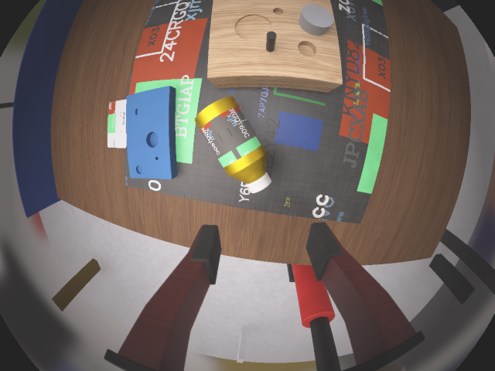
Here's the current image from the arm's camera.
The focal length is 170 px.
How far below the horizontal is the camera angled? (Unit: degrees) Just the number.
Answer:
72
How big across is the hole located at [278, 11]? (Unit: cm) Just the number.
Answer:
1.3
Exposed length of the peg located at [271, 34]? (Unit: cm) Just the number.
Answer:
3.1
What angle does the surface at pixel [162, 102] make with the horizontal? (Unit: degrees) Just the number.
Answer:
0
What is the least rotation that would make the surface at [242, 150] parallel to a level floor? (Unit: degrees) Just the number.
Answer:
15
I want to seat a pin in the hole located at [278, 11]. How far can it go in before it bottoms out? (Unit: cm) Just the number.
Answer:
0.9
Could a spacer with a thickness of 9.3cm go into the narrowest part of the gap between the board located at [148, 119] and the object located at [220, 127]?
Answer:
No.
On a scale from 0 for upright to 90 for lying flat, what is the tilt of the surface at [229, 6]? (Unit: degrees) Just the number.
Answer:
90
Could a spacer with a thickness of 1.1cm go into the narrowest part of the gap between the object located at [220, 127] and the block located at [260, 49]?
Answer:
Yes.
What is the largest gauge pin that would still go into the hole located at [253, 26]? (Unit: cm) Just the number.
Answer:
4.3
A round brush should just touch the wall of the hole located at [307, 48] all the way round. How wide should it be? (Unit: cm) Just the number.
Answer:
2.2
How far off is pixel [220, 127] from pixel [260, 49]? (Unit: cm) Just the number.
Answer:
10.2
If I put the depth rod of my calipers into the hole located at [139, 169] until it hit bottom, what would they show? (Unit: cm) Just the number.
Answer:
0.5
